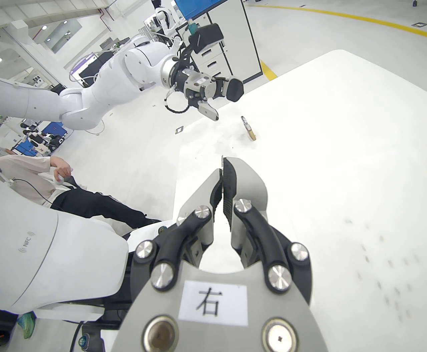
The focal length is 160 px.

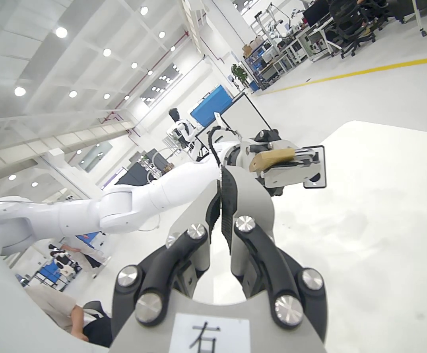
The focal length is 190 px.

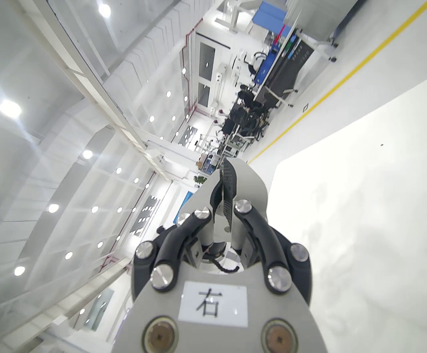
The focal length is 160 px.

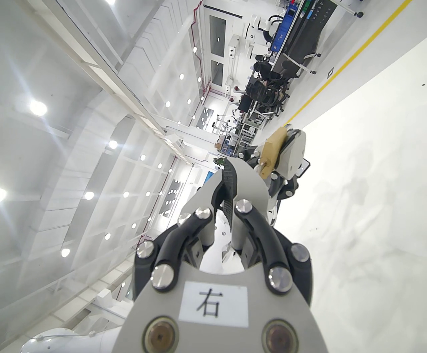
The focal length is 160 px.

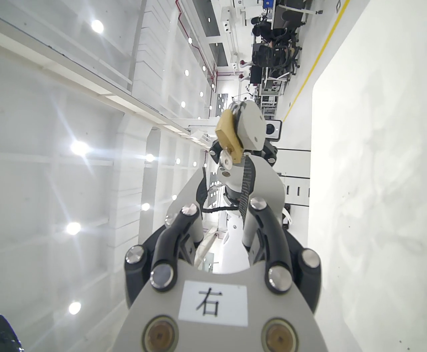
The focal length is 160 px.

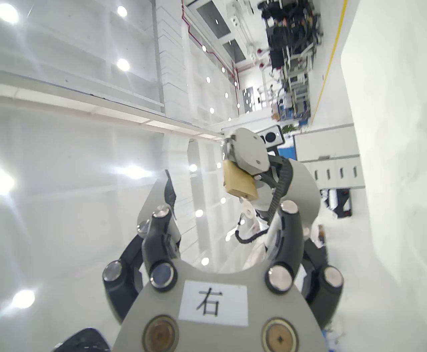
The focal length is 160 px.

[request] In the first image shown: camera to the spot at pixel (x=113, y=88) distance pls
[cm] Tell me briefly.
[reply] Close to 40.1 cm.
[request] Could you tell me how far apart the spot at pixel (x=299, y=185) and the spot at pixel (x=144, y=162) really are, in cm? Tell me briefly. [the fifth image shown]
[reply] About 421.0 cm apart.
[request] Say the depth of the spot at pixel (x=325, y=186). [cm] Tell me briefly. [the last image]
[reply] 188.9 cm from the camera.
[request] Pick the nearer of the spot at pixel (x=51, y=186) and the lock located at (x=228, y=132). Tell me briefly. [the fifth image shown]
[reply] Going with the lock located at (x=228, y=132).
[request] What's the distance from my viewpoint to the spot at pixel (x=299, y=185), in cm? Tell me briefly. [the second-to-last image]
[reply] Roughly 199.6 cm.
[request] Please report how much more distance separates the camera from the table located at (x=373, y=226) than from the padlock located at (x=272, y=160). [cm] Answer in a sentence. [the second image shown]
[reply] It's 7.8 cm farther away.
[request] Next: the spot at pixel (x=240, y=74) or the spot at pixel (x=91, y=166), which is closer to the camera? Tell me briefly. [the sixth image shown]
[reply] Should be the spot at pixel (x=91, y=166).
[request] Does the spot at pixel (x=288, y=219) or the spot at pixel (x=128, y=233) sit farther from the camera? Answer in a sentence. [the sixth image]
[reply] The spot at pixel (x=128, y=233) is the farther one.
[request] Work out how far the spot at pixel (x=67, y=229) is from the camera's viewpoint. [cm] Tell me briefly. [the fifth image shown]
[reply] Close to 300.5 cm.
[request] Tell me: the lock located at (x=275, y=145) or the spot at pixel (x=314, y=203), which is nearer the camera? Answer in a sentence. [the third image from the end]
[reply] The closer one is the lock located at (x=275, y=145).
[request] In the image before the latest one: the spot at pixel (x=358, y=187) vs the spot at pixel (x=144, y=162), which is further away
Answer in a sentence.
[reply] The spot at pixel (x=144, y=162) is the farther one.
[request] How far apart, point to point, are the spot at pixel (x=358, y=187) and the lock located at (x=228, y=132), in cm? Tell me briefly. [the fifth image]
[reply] Around 30.9 cm.
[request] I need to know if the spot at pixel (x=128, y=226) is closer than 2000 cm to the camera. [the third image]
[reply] Yes.
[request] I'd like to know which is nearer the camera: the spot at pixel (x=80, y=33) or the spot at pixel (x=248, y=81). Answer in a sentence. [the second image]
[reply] The nearer one is the spot at pixel (x=80, y=33).
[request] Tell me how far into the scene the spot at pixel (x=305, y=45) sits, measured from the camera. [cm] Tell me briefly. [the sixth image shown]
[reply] Roughly 360.5 cm from the viewpoint.
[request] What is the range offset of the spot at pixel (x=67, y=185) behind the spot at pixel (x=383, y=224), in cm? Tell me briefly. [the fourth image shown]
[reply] 315.8 cm, approximately.
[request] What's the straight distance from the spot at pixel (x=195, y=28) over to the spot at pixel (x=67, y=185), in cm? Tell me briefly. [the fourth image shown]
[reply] Best guess: 622.8 cm.
